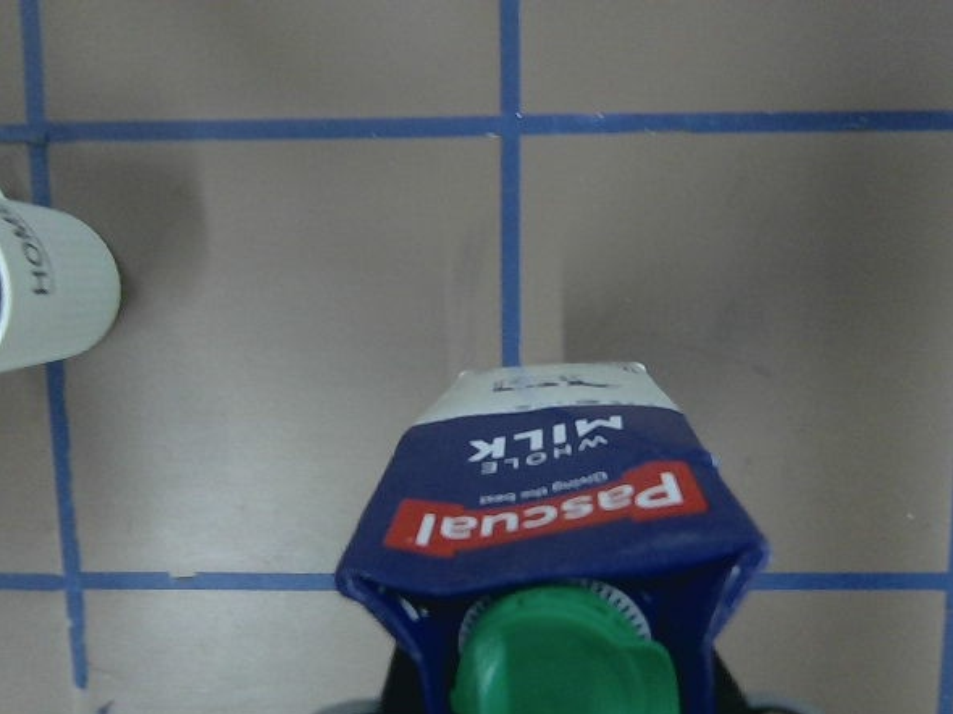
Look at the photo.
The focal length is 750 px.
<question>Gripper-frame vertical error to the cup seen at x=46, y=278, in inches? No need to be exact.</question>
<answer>up: 3</answer>
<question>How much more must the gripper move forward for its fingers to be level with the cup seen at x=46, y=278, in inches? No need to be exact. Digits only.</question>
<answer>7</answer>
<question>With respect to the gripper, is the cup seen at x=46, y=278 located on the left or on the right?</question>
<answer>left</answer>
